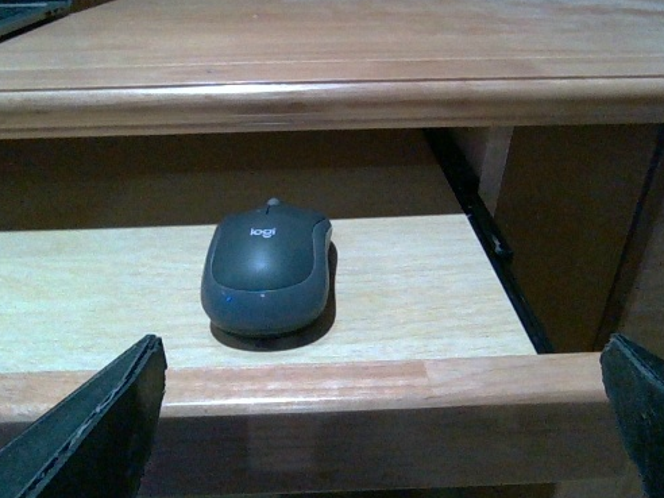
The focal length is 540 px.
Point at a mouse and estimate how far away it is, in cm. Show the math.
Pixel: (269, 271)
Edge pixels: (205, 265), (330, 271)
Span in the image = sqrt((330 - 205)**2 + (271 - 265)**2) = 125 px
Actual span ~ 5.5 cm
Distance = focal length * actual span / span in the image = 540 * 5.5 / 125 = 23.8 cm
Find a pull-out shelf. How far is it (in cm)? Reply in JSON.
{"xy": [39, 297], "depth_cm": 26.2}
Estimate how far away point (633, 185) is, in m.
0.354
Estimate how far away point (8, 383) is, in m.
0.186
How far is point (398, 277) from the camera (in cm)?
27.2
